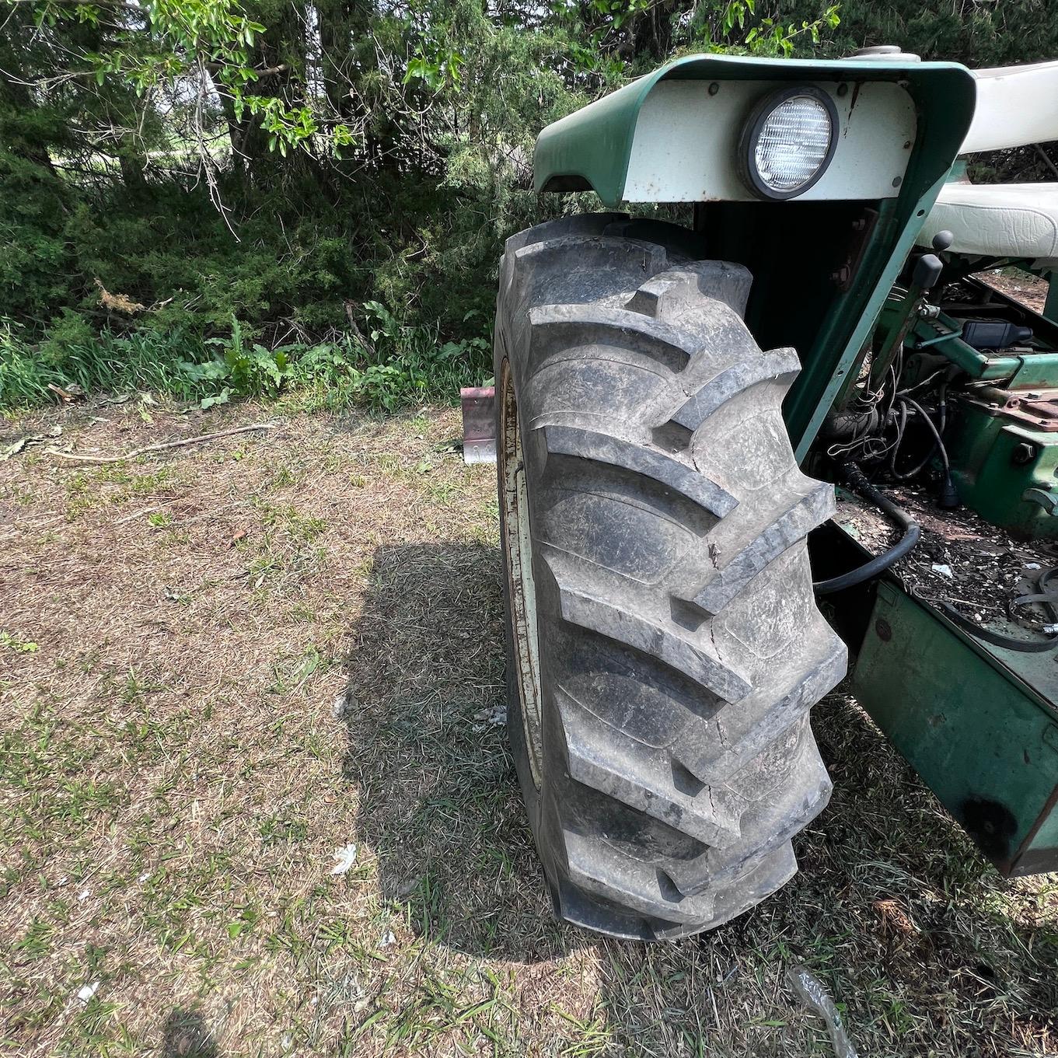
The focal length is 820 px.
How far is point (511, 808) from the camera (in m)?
1.76
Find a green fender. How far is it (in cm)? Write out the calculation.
Pixel: (888, 239)
Edges: (562, 119), (917, 233)
Span in pixels = sqrt((917 - 562)^2 + (233 - 119)^2) = 373 px
True span ≈ 51.1 cm
Depth = focal length * true span / span in pixels = 820 * 51.1 / 373 = 112.3 cm
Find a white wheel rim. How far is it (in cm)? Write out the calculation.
Pixel: (522, 570)
Edges: (506, 361), (538, 786)
Span in pixels = sqrt((538 - 506)^2 + (786 - 361)^2) = 426 px
True span ≈ 89.3 cm
Depth = focal length * true span / span in pixels = 820 * 89.3 / 426 = 171.9 cm
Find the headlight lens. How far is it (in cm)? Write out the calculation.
Pixel: (789, 142)
Edges: (762, 196), (816, 89)
Span in pixels = sqrt((816 - 762)^2 + (196 - 89)^2) = 120 px
True span ≈ 15.1 cm
Depth = focal length * true span / span in pixels = 820 * 15.1 / 120 = 103.2 cm
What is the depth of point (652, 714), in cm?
96.7
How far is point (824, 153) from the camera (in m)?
1.05
